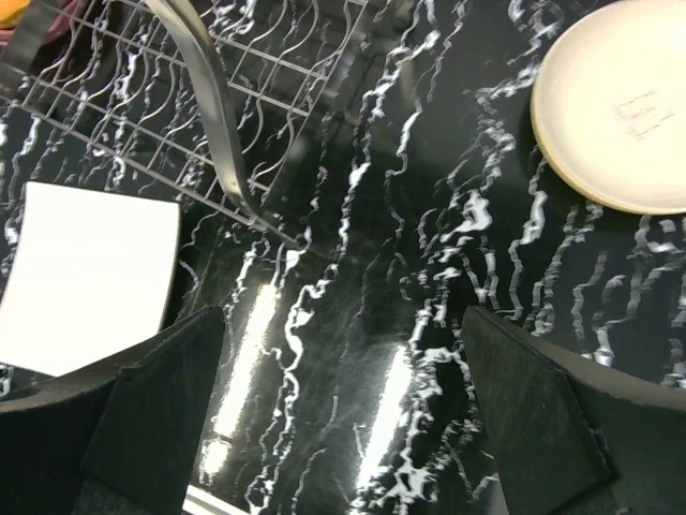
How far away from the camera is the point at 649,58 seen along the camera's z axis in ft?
1.242

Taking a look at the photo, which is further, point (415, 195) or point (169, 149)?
point (169, 149)

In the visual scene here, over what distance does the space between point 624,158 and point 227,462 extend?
1.561ft

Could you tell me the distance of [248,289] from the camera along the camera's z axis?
0.443m

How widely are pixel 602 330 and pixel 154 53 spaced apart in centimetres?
57.8

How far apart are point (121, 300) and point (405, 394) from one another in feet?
1.012

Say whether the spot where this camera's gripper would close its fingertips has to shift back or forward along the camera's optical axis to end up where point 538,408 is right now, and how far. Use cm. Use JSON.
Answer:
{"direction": "back", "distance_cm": 5.8}

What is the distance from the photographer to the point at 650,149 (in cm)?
36.8

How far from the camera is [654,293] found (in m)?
0.366

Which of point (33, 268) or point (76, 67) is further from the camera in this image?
point (76, 67)

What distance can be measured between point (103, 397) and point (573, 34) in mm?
457

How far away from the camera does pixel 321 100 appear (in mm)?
456

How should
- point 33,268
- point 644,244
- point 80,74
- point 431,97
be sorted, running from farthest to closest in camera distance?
1. point 80,74
2. point 33,268
3. point 431,97
4. point 644,244

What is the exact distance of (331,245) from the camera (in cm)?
43.1

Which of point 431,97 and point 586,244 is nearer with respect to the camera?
point 586,244

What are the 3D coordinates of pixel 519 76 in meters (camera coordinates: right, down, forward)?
(0.172, -0.185, 0.416)

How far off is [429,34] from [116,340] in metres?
0.459

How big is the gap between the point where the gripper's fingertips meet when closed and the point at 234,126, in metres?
0.156

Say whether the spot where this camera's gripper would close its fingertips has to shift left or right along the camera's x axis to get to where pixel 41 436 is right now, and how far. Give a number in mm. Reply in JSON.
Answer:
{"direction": "left", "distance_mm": 43}

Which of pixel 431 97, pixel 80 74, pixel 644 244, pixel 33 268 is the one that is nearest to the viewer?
pixel 644 244

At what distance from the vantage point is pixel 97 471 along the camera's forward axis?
2.88 inches

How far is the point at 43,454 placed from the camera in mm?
60

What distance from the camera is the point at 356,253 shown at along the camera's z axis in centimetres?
42.5

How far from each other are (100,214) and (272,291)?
21.3 centimetres

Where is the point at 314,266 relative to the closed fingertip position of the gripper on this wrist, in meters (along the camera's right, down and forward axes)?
(-0.032, -0.015, 0.283)

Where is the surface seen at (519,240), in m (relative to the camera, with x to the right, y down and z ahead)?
(0.162, -0.020, 0.395)

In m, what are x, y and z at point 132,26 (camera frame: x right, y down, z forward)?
(-0.271, -0.297, 0.522)
